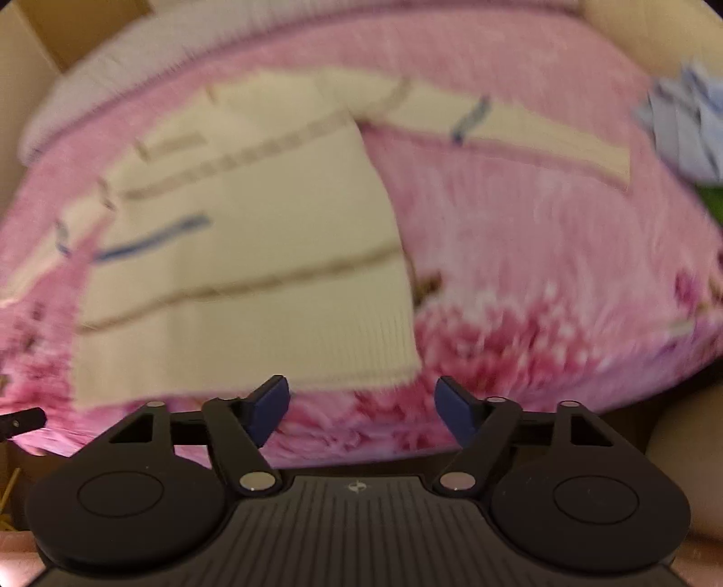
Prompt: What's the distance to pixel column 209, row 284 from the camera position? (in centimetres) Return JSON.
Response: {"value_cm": 33.7}

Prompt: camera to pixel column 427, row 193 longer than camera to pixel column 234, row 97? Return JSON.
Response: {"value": false}

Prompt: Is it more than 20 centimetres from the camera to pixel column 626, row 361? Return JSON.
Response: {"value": true}

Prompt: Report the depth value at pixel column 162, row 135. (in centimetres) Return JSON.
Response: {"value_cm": 53.8}

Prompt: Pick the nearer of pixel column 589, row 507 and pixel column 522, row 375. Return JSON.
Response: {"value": "pixel column 589, row 507"}

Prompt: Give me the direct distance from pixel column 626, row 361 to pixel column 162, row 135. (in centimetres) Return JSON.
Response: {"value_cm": 83.2}

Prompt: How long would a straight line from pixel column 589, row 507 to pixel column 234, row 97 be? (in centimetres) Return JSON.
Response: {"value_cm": 74.0}

